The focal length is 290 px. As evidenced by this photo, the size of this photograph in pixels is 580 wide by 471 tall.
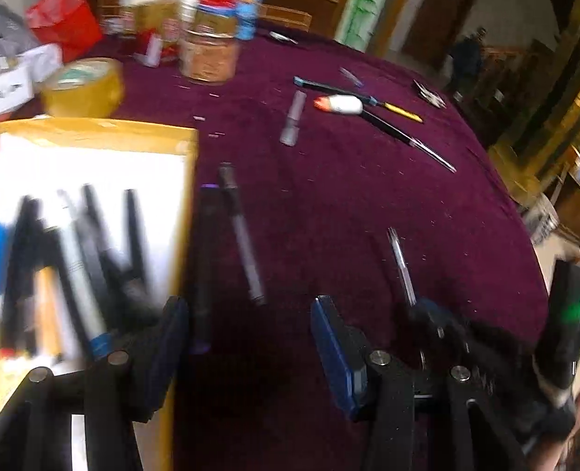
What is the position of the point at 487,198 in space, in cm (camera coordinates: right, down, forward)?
(35.5, -6.1, 42.0)

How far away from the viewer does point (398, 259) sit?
0.273m

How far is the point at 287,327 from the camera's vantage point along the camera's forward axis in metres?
0.202

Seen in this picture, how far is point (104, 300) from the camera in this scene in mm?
158

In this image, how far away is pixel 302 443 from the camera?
6.17 inches

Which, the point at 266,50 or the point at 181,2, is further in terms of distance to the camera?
the point at 266,50

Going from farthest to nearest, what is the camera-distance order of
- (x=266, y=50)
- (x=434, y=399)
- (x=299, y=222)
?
(x=266, y=50) → (x=299, y=222) → (x=434, y=399)

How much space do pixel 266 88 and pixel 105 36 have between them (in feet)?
1.220

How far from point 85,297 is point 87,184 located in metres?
0.108

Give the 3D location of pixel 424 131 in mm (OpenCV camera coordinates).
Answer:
(259, -190, 473)

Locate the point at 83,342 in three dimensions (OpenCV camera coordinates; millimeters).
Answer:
(-128, 70, 138)

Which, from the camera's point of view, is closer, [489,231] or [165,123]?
[165,123]

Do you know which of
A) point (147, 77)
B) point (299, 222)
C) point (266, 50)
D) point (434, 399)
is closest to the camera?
point (434, 399)

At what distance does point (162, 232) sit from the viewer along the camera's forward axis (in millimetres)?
207

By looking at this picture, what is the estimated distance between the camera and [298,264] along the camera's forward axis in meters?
0.234

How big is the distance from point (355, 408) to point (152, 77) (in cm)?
43.8

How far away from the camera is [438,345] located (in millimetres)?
186

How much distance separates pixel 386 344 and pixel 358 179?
18.6cm

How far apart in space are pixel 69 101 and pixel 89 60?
94mm

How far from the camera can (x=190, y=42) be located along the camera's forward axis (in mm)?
301

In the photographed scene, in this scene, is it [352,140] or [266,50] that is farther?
[266,50]

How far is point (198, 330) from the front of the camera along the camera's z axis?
179 mm

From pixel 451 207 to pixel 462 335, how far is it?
243 millimetres
